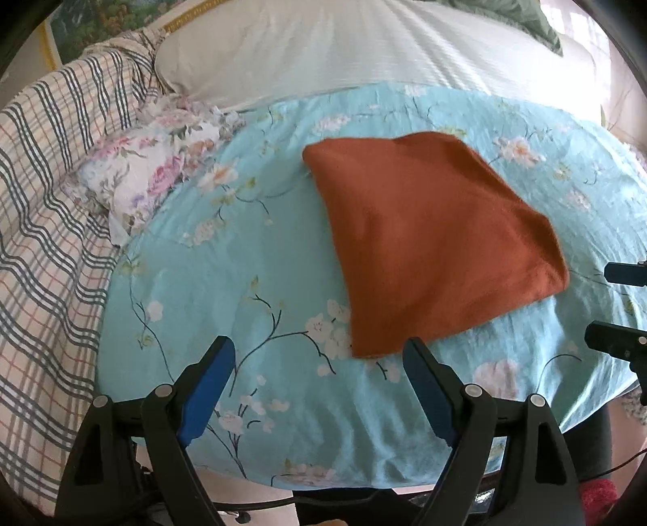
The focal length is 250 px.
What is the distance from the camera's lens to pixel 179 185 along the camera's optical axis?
0.449 meters

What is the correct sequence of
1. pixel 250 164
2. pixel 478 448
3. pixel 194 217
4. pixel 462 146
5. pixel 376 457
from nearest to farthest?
pixel 478 448, pixel 376 457, pixel 462 146, pixel 194 217, pixel 250 164

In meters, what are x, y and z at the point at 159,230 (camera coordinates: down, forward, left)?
(-0.074, 0.373, 0.280)

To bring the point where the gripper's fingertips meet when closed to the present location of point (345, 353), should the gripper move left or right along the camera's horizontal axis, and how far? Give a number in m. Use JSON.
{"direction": "right", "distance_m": 0.022}

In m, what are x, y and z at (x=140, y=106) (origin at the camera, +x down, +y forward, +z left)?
(-0.445, 0.428, 0.478)

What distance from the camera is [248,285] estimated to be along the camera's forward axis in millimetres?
261

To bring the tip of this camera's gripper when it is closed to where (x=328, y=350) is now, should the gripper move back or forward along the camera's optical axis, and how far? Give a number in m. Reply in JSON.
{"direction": "forward", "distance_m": 0.069}

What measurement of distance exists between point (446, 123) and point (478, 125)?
0.072 meters

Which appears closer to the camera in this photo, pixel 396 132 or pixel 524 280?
pixel 524 280

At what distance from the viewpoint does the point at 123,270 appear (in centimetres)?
33.4

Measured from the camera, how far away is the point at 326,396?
17.7 cm

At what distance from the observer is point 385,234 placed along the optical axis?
0.207 meters

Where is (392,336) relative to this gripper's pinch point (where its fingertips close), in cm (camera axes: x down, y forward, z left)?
(1.1, 4.0, -5.3)

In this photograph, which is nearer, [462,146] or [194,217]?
[462,146]

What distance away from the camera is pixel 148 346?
23.6 centimetres

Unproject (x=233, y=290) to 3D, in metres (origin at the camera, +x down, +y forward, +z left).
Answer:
(0.020, 0.261, 0.093)

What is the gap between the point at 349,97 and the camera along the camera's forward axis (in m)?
0.470

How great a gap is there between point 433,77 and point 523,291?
1.884 ft

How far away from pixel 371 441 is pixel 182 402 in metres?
0.152

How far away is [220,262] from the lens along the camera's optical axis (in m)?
0.292

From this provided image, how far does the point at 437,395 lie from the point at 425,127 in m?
0.466

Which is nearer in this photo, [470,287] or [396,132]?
[470,287]

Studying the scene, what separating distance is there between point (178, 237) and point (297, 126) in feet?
1.049

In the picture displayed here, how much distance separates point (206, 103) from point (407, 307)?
71.8 centimetres

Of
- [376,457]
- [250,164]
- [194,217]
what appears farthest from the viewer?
[250,164]

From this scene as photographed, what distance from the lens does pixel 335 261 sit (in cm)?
25.2

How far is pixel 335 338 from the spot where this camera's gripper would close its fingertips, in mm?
78
